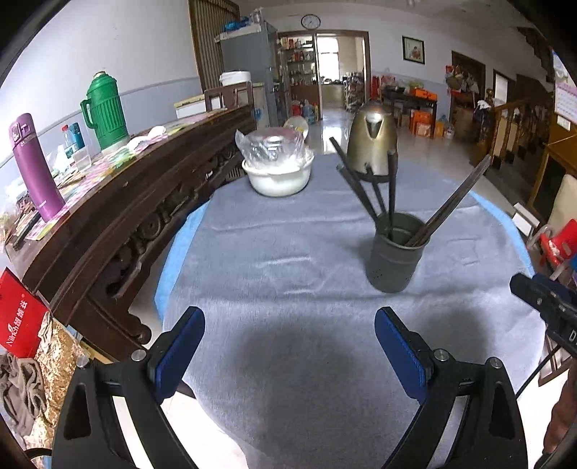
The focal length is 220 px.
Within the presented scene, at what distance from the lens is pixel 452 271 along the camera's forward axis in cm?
31.5

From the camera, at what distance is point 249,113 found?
31.81 inches

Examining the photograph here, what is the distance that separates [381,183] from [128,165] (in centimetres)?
60.7

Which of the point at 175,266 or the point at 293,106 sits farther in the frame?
the point at 293,106

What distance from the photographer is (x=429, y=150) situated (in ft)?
8.106

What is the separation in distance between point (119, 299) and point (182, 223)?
9.62 inches

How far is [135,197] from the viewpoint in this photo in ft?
1.134

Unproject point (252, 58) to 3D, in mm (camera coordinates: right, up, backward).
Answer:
(-440, 2329, -1957)

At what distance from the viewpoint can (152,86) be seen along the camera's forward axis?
3.850 ft

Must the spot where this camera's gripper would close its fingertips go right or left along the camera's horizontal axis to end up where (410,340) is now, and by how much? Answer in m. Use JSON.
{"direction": "right", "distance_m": 0.052}

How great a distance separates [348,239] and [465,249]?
0.257 m

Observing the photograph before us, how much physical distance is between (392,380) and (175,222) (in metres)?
0.527

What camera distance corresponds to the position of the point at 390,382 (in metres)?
0.212

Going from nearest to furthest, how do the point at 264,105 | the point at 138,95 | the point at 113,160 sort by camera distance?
the point at 113,160
the point at 138,95
the point at 264,105

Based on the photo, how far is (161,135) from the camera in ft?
1.541

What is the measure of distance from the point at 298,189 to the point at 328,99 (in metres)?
4.860

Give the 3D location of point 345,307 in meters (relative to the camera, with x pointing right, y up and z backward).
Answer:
(0.081, -0.085, -0.297)

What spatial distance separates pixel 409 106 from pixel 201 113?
411.4 cm

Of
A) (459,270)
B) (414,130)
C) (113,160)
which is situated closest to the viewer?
(459,270)

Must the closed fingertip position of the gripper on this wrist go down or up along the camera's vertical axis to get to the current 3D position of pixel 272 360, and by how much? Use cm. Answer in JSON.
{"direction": "down", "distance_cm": 10.8}

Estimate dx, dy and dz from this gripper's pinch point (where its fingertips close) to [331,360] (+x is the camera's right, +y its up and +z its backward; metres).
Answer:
(0.055, -0.105, -0.115)

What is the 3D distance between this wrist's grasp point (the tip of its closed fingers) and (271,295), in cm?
20.1

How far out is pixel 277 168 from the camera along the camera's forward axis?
46.8 centimetres

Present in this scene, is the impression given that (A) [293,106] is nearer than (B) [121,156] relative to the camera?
No

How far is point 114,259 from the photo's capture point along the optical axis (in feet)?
1.017

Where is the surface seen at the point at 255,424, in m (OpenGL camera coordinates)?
(-0.038, -0.203, -0.193)

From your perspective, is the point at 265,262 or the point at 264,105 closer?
the point at 265,262
